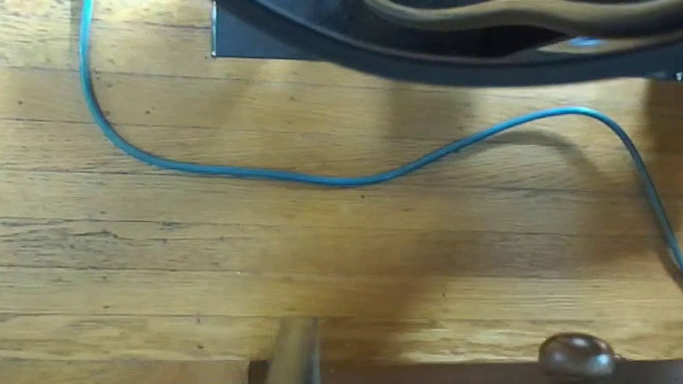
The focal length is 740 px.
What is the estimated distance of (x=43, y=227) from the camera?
0.817 meters

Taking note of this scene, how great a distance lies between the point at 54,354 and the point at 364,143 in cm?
42.0

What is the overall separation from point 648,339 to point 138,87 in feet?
2.211

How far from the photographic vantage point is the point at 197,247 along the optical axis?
0.834m

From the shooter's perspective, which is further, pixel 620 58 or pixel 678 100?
pixel 678 100

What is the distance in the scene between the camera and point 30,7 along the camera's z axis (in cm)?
79.9

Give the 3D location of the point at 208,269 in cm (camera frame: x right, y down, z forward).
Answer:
(-15.0, 8.9, 83.6)

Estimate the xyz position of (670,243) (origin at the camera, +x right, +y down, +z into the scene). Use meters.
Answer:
(0.404, 0.063, 0.886)

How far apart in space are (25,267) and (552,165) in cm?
60.6

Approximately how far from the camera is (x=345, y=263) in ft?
2.791

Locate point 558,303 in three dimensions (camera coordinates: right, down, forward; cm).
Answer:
(26.5, 13.5, 87.9)

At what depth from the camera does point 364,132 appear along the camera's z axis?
83.9cm

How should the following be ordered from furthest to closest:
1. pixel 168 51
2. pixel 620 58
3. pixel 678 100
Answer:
pixel 678 100, pixel 168 51, pixel 620 58

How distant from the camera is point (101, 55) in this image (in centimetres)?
80.8

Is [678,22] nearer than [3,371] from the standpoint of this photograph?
Yes

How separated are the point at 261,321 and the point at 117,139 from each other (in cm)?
25.6

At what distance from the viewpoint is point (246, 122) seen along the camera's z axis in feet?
2.712

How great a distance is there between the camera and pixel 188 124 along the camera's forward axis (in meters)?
0.822

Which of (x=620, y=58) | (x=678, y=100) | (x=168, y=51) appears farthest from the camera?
(x=678, y=100)

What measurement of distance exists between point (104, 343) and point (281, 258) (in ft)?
0.722

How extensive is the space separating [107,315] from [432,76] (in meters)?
0.738

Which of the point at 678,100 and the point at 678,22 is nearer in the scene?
the point at 678,22

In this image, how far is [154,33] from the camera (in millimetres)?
811
